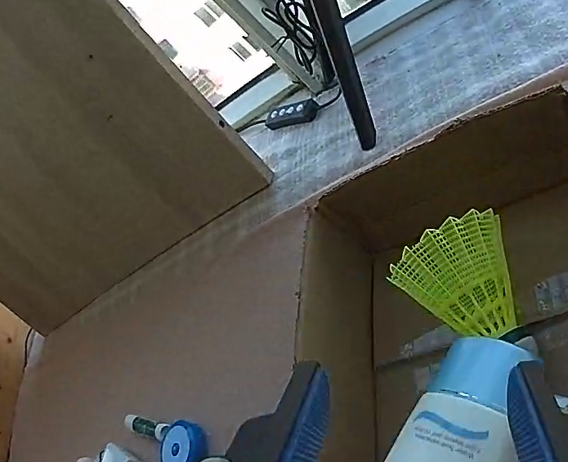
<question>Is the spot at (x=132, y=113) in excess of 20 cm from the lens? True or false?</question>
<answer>True.</answer>
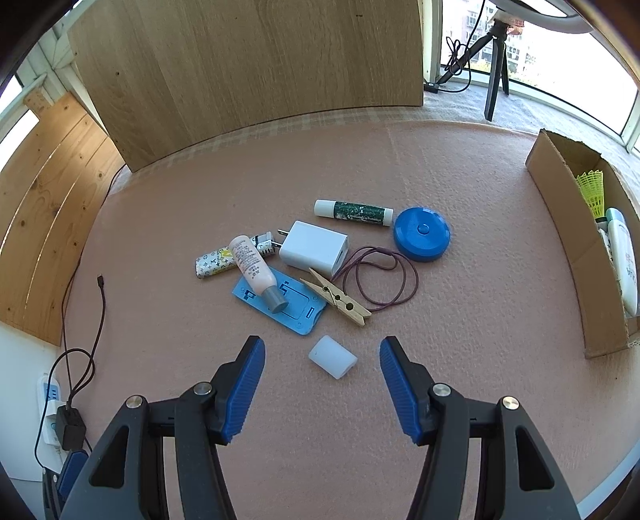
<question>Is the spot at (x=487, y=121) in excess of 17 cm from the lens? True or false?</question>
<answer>True.</answer>
